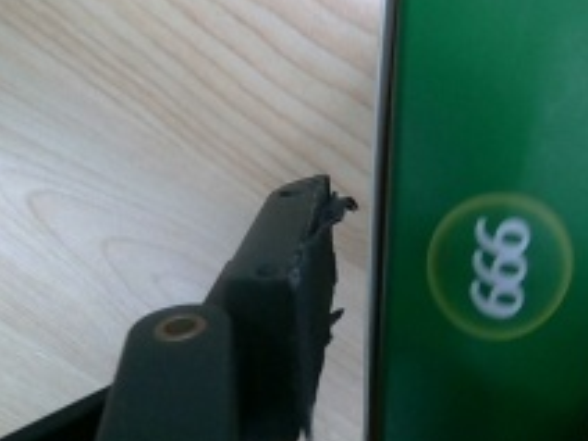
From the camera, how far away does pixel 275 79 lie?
20.3cm

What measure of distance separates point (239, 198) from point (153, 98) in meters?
0.04

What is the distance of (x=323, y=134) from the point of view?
0.20 meters

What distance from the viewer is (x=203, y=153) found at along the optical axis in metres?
0.21

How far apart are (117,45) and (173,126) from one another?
31 mm

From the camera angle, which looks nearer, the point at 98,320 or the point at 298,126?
the point at 298,126

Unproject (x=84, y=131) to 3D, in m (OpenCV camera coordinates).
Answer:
(-0.069, -0.030, 0.217)

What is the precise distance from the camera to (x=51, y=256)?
229 mm

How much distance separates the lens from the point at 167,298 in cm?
22.7

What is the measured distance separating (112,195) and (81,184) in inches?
0.43

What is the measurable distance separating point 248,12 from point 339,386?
135mm

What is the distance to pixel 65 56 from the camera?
213 millimetres

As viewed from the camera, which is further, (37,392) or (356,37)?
(37,392)

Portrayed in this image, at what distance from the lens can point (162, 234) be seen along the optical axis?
22.1 cm

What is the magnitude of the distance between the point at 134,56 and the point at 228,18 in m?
0.03

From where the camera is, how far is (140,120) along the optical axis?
0.21 metres

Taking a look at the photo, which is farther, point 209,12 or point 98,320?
point 98,320

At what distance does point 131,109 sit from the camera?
21.3cm

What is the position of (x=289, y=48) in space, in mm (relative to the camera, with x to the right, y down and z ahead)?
(-1, -57, 200)

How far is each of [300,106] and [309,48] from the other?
1.9 centimetres

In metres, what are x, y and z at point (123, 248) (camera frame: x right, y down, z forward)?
(-0.058, 0.009, 0.225)
